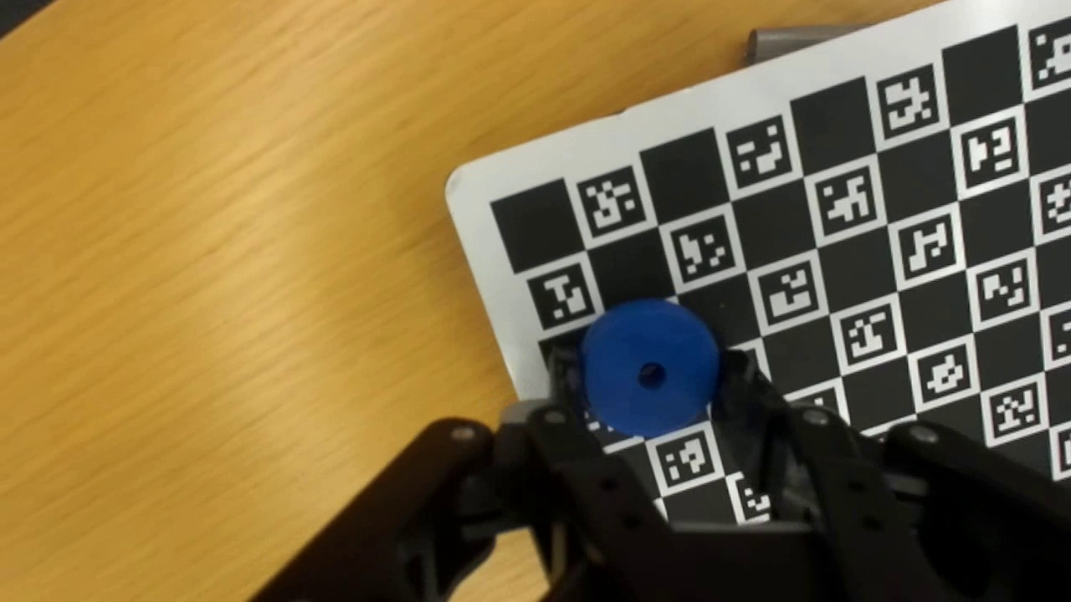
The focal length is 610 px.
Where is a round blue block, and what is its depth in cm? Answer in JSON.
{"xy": [648, 348], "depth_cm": 16.2}
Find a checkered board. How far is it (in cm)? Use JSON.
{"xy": [823, 197], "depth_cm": 16.3}
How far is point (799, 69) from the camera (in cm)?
15.3
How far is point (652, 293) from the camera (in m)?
0.167
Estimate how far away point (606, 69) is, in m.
0.171
